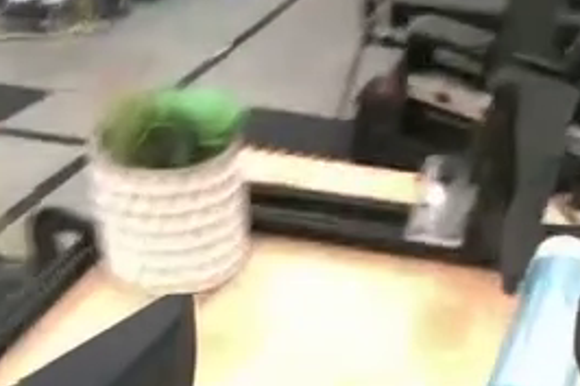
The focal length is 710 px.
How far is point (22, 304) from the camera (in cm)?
57.2
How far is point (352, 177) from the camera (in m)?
0.82
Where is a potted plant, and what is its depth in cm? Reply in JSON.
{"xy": [168, 190], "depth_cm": 56.1}
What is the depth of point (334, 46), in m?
4.09
